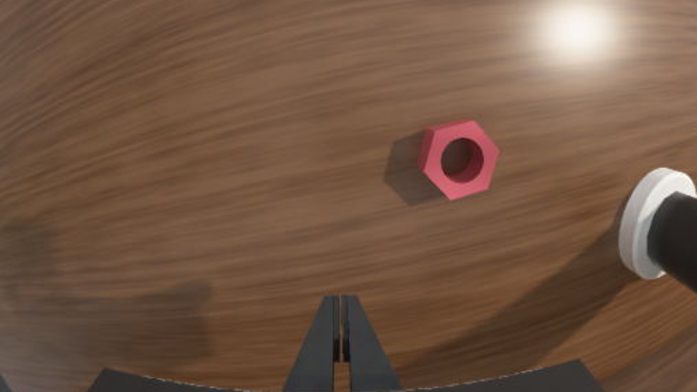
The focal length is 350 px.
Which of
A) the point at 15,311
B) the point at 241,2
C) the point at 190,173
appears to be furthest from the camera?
the point at 15,311

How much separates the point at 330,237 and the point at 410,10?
142mm

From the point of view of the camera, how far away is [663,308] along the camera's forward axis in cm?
23.5

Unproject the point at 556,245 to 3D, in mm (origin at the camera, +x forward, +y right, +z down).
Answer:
(213, 146, 36)

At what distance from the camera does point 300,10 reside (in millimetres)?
175

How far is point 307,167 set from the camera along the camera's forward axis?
0.20 metres

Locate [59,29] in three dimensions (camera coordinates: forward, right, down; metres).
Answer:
(0.171, -0.212, -0.120)

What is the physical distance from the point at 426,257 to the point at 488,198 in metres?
0.05

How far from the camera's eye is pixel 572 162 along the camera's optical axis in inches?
7.80

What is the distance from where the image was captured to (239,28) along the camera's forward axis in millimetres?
178

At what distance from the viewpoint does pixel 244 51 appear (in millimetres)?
181

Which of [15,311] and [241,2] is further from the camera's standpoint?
[15,311]

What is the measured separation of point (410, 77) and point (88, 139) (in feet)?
0.72

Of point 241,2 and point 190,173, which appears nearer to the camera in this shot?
point 241,2

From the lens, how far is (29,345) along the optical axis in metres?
0.25

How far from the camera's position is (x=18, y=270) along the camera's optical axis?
0.736 ft

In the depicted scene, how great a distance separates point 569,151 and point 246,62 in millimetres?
210
